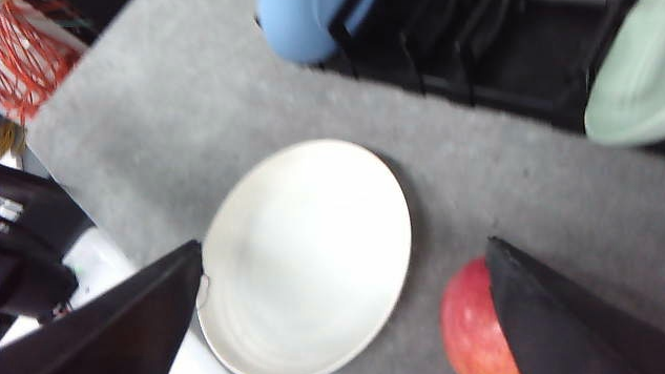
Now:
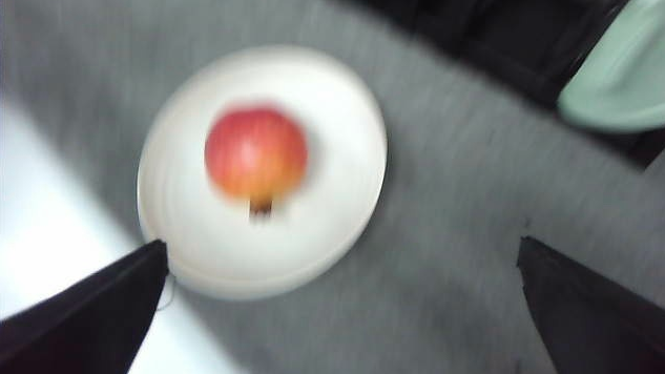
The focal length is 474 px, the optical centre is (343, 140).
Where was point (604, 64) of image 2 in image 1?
[626, 72]
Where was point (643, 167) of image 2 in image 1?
out of view
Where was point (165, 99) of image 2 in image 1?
[220, 210]
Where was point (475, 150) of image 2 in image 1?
[508, 197]
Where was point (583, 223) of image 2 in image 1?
[646, 256]
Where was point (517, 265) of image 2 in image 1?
on the gripper
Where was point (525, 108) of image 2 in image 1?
[555, 139]
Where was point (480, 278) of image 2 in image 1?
hidden
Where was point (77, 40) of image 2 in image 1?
[150, 175]
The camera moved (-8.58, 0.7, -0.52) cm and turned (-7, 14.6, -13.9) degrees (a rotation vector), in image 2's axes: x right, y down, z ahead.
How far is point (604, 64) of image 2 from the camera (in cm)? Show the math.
Same point in image 1: (626, 72)
Lens distortion: small
Corrected for the turn = (626, 72) rotated by (7, -14.6, 13.9) degrees = (498, 73)
Disparity in x = 498 - 604 = -106 px
Pixels from centre = 498 - 343 = 155 px
Depth = (focal length * move right - pixels from centre * move ahead) / disparity = (474 * (-8.58) - 155 * (-0.52)) / (-106) = (-4066.92 - (-80.6)) / (-106) = -3986.32 / (-106) = 37.6 cm
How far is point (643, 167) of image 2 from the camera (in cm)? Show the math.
Same point in image 1: out of view, so can't triangulate
Depth: about 36.3 cm
